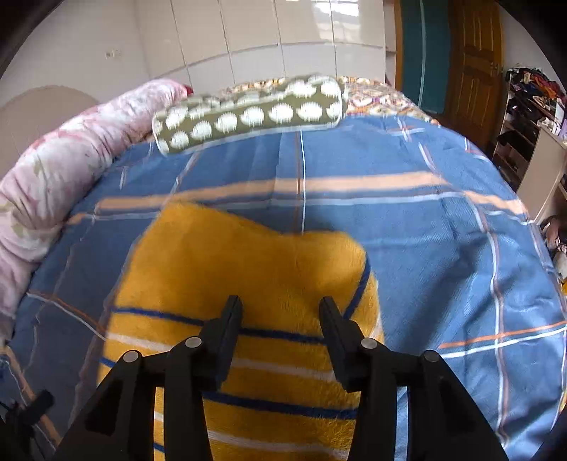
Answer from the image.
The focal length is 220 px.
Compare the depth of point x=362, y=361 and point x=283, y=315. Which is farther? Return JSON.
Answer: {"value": "point x=283, y=315"}
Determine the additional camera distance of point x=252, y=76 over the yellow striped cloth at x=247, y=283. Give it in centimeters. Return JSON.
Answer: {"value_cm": 128.7}
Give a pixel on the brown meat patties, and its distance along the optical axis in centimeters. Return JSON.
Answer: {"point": null, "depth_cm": null}
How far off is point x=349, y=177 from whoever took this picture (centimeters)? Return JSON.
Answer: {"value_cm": 27.3}
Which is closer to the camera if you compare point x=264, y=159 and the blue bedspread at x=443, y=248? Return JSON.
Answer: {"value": "blue bedspread at x=443, y=248"}
